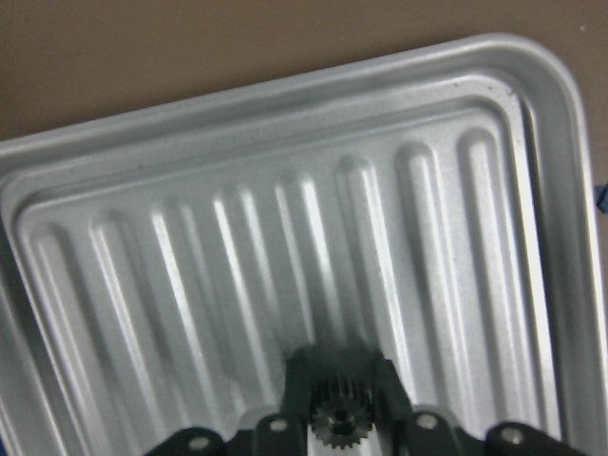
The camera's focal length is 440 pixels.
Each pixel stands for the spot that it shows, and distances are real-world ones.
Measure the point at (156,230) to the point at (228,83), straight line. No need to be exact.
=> 5 cm
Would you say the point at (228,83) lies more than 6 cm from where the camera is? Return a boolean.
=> true
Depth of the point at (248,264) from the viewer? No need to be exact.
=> 15 cm
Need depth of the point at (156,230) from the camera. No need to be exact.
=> 14 cm
